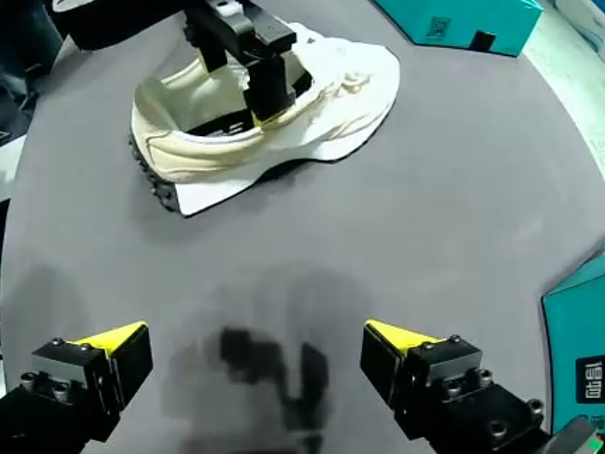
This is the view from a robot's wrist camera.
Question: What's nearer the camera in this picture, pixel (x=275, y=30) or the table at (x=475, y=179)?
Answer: Pixel (x=275, y=30)

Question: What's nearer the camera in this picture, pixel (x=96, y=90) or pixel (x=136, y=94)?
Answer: Pixel (x=136, y=94)

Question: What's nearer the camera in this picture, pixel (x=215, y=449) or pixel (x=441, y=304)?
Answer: Pixel (x=215, y=449)

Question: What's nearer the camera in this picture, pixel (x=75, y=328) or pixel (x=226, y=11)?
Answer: Pixel (x=226, y=11)

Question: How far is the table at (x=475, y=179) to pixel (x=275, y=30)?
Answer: 284 mm

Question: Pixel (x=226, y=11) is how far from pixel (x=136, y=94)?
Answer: 118 mm

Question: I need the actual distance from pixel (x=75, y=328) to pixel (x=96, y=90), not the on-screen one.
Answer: 325 mm

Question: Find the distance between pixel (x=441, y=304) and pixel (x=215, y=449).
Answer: 234 mm

